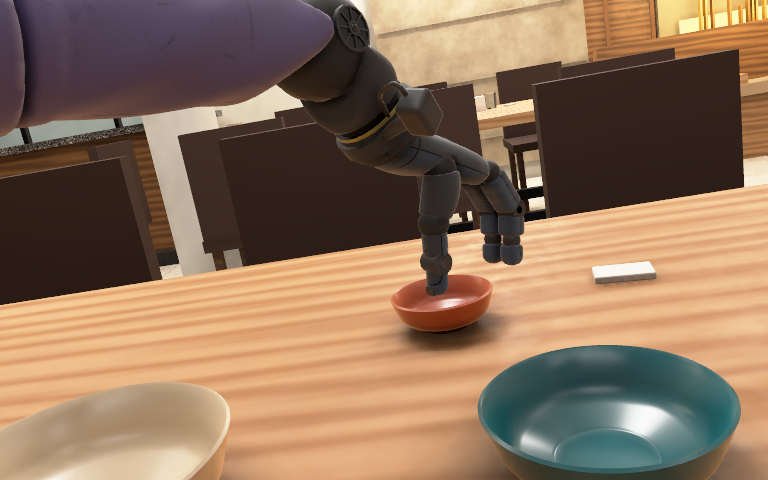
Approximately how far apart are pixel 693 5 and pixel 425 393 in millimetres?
5383

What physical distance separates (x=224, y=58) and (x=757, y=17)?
220.01 inches

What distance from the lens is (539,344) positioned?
55.0 centimetres

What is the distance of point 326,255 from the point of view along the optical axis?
0.982 m

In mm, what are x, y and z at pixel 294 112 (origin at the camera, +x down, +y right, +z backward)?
(-857, -602, -4298)

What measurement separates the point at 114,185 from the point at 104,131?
3198 millimetres

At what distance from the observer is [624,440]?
385 millimetres

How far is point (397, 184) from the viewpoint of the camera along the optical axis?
1.422 meters

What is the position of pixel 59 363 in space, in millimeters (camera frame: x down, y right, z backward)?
(138, -364, -716)

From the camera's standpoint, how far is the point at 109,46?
277mm

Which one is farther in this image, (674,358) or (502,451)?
(674,358)

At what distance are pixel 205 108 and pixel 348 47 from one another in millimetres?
2800

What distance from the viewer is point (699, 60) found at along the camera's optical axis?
52.44 inches

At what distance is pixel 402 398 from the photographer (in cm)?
49.9

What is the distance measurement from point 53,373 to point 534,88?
1072 mm

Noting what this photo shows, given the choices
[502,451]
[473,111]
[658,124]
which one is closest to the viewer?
[502,451]

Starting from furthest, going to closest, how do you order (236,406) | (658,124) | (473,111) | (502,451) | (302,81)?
(473,111) > (658,124) > (236,406) > (302,81) > (502,451)

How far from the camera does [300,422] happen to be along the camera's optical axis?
490 mm

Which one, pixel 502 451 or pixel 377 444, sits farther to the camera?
pixel 377 444

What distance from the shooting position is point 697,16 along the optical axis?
495.5cm

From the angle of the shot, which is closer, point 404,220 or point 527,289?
point 527,289

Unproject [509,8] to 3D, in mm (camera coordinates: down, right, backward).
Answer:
(-1815, 984, -5011)

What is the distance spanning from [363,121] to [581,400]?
23.3 centimetres
